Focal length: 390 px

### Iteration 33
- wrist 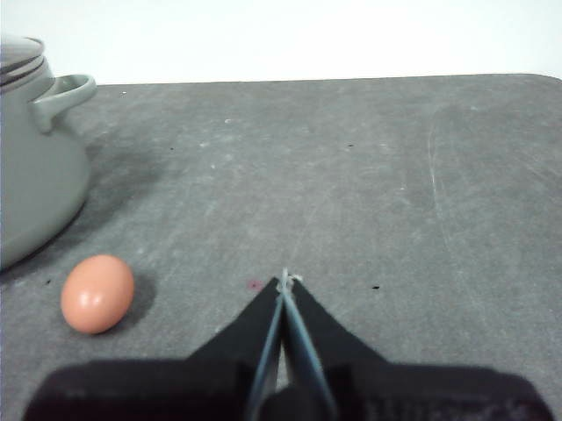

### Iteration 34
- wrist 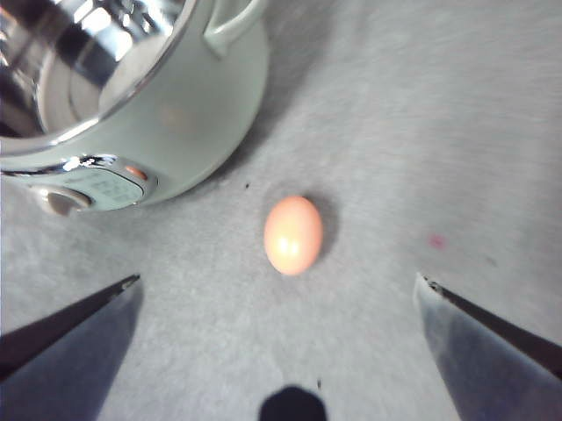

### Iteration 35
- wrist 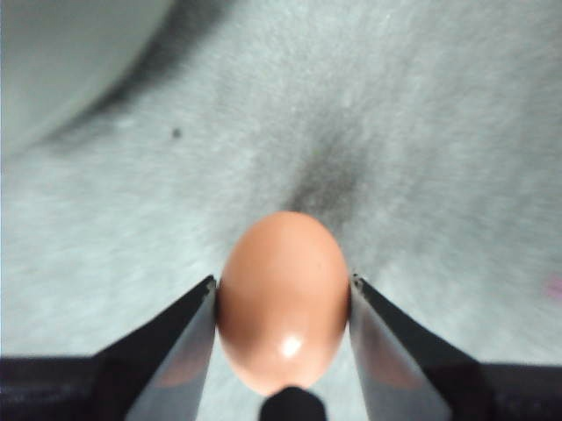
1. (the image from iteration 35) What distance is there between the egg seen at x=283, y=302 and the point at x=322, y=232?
I'd say 2.7 cm.
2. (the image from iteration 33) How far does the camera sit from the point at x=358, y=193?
The depth is 39.5 cm.
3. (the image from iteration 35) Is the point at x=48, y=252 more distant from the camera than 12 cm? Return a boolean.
True
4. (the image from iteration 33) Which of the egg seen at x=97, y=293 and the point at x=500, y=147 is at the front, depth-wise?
It looks like the egg seen at x=97, y=293 is nearer.
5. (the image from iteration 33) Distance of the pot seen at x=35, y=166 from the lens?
That's 29.8 cm.
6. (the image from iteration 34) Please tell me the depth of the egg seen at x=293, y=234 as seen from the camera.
Around 28.1 cm.
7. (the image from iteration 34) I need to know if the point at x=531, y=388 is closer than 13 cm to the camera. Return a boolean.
True
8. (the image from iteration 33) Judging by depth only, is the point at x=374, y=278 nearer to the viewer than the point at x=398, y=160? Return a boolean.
True
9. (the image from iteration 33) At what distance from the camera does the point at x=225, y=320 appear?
Close to 26.9 cm.
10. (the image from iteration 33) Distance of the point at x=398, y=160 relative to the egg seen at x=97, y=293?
Best guess: 33.5 cm.
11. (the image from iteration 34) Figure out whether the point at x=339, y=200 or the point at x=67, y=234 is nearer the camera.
That would be the point at x=339, y=200.
